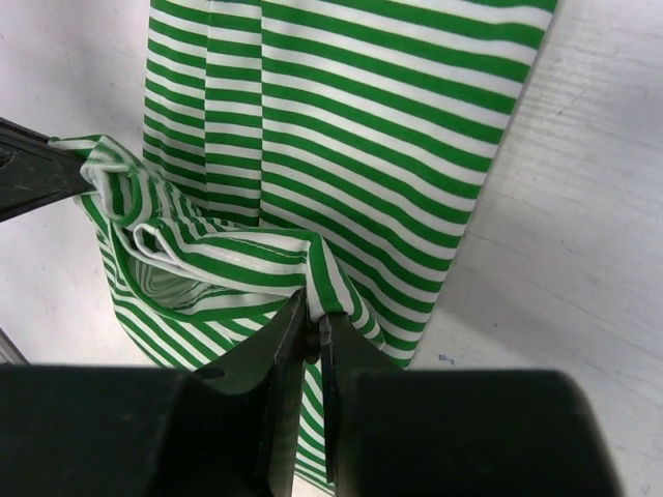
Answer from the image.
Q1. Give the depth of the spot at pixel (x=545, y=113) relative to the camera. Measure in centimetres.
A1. About 12.9 cm from the camera.

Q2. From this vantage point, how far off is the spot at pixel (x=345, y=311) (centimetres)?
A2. About 13.9 cm from the camera.

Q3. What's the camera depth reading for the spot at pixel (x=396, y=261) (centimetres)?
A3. 16.1 cm.

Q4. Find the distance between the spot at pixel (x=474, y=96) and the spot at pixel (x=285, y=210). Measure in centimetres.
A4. Looks like 9.5 cm.

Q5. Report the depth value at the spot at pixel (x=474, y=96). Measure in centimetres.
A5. Estimated at 13.3 cm.

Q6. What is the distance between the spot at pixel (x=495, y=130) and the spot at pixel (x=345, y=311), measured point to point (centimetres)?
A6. My estimate is 7.8 cm.

